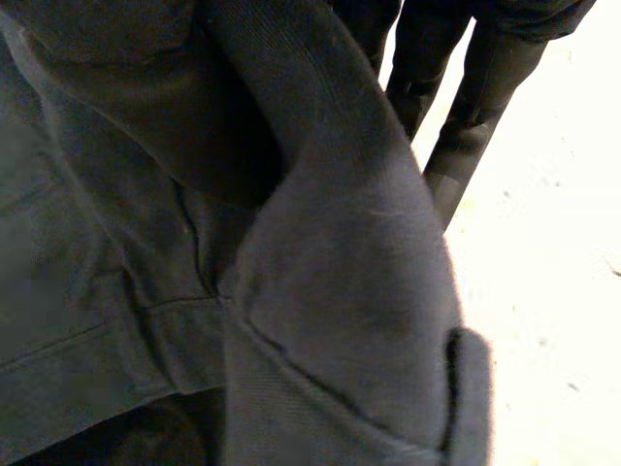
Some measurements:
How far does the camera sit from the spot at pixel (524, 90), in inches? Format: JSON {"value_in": 20.5}
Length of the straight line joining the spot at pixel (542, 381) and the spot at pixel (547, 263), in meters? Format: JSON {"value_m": 0.144}
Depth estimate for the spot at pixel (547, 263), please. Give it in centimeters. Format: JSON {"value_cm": 48.1}
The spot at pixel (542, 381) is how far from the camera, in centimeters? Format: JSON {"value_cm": 46.4}
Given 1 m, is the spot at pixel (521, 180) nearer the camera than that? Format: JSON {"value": true}
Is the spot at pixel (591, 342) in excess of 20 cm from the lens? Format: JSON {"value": true}
